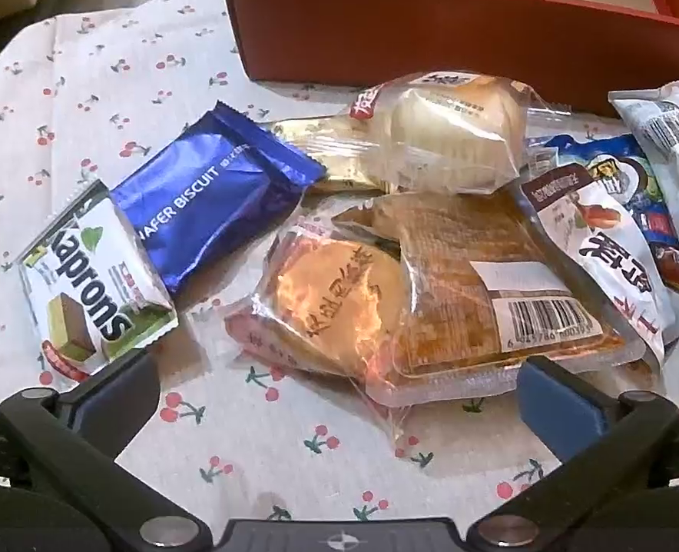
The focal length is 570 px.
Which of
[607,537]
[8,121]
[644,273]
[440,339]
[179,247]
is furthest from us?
[8,121]

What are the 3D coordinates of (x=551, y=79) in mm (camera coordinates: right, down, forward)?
(109, -99, 267)

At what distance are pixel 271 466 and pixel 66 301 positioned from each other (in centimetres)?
10.5

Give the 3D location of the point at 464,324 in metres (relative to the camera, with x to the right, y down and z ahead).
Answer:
(0.039, 0.015, 0.177)

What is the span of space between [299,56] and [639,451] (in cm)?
26.4

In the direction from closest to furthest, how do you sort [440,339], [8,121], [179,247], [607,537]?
[607,537] → [440,339] → [179,247] → [8,121]

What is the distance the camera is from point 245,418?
20.8 cm

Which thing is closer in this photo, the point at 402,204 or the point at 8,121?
the point at 402,204

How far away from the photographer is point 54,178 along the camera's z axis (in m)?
0.28

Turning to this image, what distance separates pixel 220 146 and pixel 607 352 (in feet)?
0.62

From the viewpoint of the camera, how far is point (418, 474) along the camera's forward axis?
193mm

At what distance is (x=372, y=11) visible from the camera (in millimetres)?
254

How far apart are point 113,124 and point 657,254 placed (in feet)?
0.95

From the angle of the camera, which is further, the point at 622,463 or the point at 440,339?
the point at 440,339

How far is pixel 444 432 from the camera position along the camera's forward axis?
0.20 m

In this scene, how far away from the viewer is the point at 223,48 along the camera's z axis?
0.33m

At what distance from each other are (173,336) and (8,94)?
21.4 centimetres

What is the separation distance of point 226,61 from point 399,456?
249 mm

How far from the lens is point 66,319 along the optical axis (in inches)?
8.32

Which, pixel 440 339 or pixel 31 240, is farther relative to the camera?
pixel 31 240

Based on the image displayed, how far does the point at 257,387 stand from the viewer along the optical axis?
0.21m

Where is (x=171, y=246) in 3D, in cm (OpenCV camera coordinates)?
(-7.1, -1.2, 23.7)

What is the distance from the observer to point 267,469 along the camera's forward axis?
0.646 feet
